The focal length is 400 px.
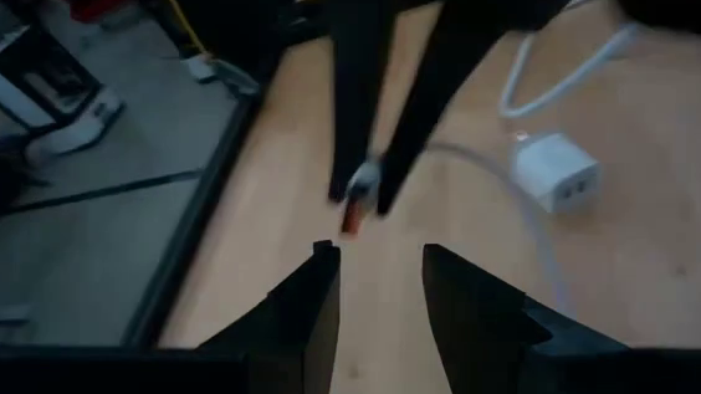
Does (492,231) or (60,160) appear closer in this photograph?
(492,231)

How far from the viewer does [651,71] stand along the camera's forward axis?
28.5cm

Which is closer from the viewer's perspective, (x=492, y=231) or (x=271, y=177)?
(x=492, y=231)

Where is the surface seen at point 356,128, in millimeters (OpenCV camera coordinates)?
(1, -19, 114)

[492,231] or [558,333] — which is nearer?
[558,333]

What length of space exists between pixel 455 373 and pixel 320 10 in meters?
0.527

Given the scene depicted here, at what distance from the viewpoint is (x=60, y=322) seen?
1.757 m

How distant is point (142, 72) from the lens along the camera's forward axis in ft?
11.302

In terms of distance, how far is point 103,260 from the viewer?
6.336 ft

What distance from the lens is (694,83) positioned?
0.870 ft

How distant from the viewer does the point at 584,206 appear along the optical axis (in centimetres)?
24.1

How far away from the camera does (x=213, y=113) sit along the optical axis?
8.078 feet

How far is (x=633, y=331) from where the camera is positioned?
0.635 feet

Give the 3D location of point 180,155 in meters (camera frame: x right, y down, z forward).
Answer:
(-0.983, -0.238, 2.295)

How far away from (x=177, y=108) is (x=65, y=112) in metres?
0.841

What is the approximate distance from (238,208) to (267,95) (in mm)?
171

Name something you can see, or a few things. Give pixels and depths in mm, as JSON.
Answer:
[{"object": "small white charger cube", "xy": [557, 172], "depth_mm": 227}, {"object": "table", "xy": [385, 293], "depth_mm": 255}]

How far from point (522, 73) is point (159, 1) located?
277.9 cm
